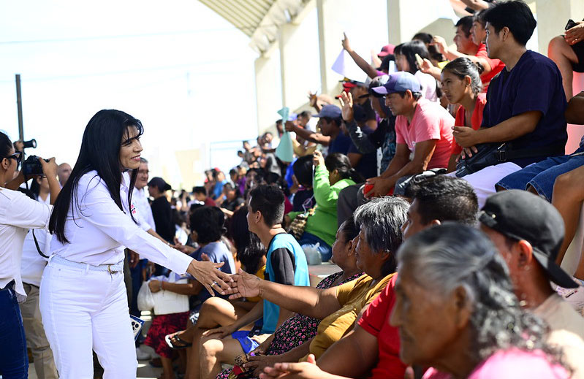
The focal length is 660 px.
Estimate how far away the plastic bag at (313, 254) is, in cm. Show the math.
Opposite edges: (310, 244), (315, 265)
True span: about 20.8 cm
Apparent span = sqrt((315 - 310)^2 + (265 - 244)^2) = 22 px
Depth = focal length * true span / apparent span = 660 * 20.8 / 22 = 624.0 cm
